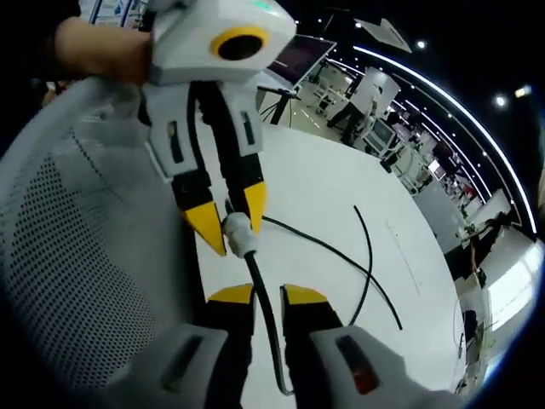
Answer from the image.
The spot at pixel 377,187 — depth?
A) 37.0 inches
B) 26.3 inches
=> B
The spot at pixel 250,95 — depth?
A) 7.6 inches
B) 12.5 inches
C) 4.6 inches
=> C
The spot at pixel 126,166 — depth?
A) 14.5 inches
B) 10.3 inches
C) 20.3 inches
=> B
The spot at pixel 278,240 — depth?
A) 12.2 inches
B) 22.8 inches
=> A
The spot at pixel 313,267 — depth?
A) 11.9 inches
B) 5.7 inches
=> A
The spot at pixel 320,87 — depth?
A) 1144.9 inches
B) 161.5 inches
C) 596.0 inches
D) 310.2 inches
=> B
